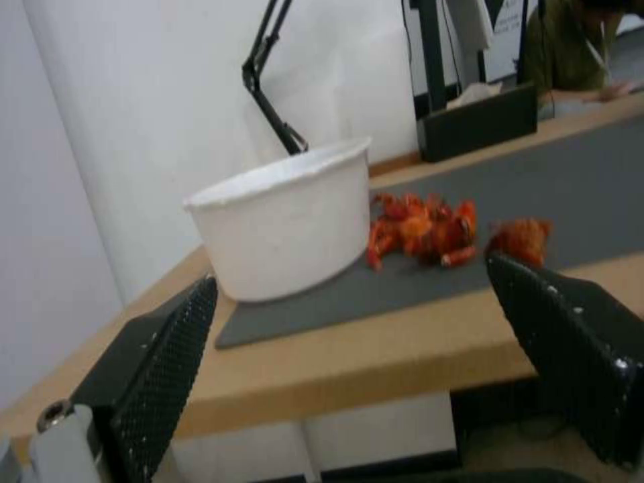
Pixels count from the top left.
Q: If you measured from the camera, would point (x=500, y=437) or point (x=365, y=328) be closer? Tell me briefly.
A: Point (x=365, y=328) is in front.
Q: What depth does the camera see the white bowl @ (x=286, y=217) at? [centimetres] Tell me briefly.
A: Looks like 29.9 cm.
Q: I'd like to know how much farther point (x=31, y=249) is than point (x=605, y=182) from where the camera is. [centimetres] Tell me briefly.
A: 40.4 cm farther.
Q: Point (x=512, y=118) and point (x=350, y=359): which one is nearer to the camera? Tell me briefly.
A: Going with point (x=350, y=359).
